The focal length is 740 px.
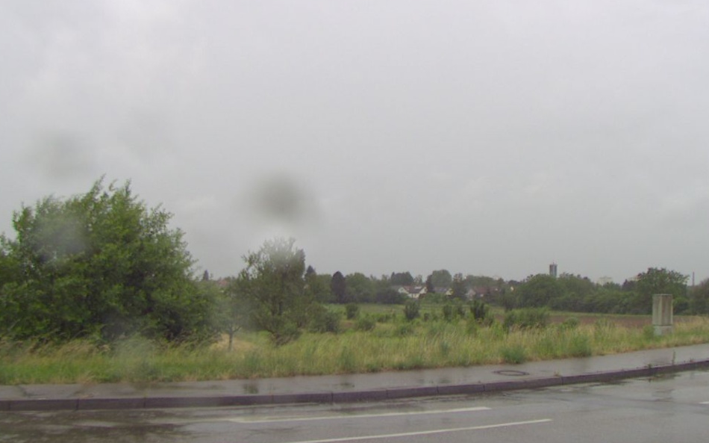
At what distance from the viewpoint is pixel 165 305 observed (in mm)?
21294

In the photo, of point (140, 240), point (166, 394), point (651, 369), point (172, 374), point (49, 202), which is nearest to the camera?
point (166, 394)

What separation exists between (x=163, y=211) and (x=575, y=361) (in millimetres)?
13731

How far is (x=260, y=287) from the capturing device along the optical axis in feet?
154

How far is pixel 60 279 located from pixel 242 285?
28.8 meters

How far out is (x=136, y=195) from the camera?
72.8ft

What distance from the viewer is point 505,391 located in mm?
13203

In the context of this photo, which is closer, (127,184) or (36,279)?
(36,279)

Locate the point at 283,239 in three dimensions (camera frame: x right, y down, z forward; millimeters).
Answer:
(-4712, 1166, 48816)

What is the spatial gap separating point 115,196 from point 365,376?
1347 centimetres

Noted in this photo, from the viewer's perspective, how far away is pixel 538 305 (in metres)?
72.6

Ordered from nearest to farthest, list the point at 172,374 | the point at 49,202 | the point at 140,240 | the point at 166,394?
the point at 166,394
the point at 172,374
the point at 140,240
the point at 49,202

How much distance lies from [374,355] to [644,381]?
5226 millimetres

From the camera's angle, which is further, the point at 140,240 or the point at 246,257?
the point at 246,257

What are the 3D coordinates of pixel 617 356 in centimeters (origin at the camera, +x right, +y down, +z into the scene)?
(620, 310, 1772)

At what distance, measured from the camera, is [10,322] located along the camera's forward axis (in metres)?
20.2

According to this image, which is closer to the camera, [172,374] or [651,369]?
[172,374]

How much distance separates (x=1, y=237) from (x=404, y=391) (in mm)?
17764

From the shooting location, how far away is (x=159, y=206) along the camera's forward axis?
23.8 meters

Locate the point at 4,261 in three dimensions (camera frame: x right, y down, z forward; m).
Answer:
(-10.21, 1.12, 21.09)

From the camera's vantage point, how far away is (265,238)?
4910 centimetres

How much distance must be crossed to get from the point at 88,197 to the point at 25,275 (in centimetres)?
311

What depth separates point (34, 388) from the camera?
1166 centimetres
